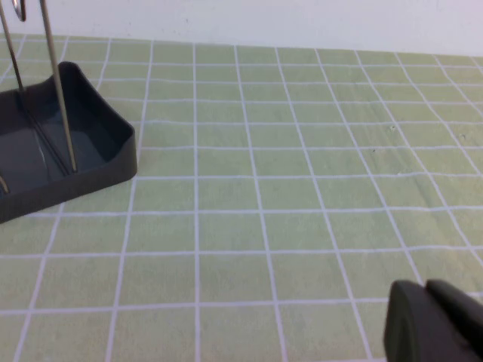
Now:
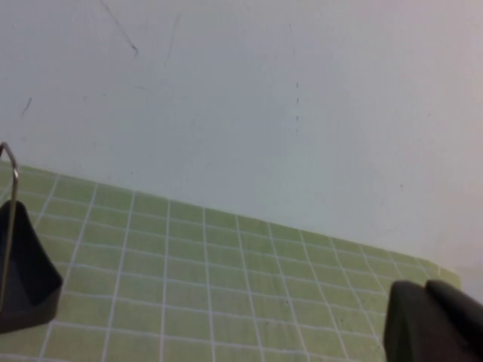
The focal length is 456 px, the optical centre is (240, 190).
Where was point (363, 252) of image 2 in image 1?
[477, 63]
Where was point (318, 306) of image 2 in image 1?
[433, 126]
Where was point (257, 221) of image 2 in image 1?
[341, 51]
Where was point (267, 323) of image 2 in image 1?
[373, 151]
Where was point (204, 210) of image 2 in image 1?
[276, 49]
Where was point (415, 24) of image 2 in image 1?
out of view
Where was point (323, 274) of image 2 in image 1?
[432, 93]
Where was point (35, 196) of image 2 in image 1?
[90, 64]
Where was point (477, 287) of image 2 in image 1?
out of view
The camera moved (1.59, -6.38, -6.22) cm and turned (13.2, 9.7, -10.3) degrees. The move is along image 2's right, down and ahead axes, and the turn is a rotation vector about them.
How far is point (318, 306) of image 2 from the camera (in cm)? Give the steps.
Same point in image 1: (433, 126)
Lens distortion: small
With the camera's turn undone = (433, 126) rotated by (-13.2, -9.7, 10.3) degrees = (346, 259)
Parallax in y = 259 - 306 = -47 px
Pixels from centre = 259 - 190 = 69 px
Depth = (focal length × move down - pixels from centre × move ahead) / parallax = (456 × (-6.38) - 69 × (-6.22)) / (-47) = (-2909.28 - (-429.18)) / (-47) = -2480.1 / (-47) = 52.8 cm
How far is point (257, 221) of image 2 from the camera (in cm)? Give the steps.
Same point in image 1: (341, 51)
Lens distortion: small
With the camera's turn undone = (341, 51) rotated by (-13.2, -9.7, 10.3) degrees = (273, 174)
Parallax in y = 174 - 221 = -47 px
Pixels from centre = 174 - 190 = -16 px
Depth = (focal length × move down - pixels from centre × move ahead) / parallax = (456 × (-6.38) - (-16) × (-6.22)) / (-47) = (-2909.28 - 99.52) / (-47) = -3008.8 / (-47) = 64.0 cm
